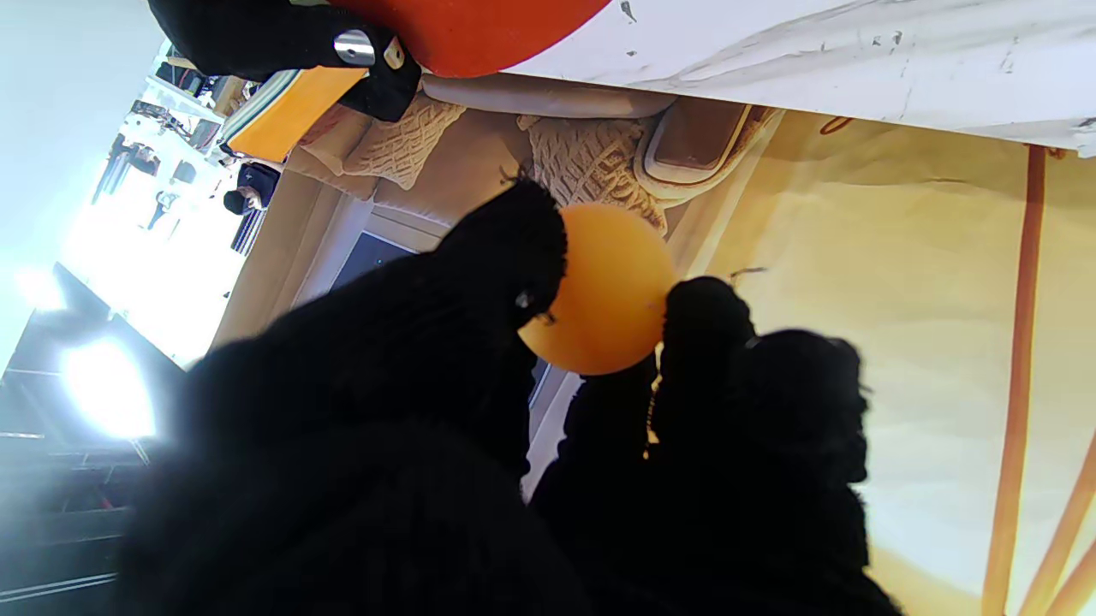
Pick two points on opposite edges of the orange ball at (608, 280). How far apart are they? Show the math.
Real size ~ 4.2 cm
Edges: (577, 372), (632, 213)
Size in the image = sqrt((632 - 577)**2 + (372 - 213)**2) = 168 px
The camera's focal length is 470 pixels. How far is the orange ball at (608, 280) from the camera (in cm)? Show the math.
Depth = focal length * real size / size in the image = 470 * 4.2 / 168 = 11.8 cm
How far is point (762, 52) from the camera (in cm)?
38.2
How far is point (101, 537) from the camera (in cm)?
270.7
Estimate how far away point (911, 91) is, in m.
0.354
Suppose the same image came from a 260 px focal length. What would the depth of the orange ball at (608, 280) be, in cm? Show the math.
Depth = focal length * real size / size in the image = 260 * 4.2 / 168 = 6.5 cm
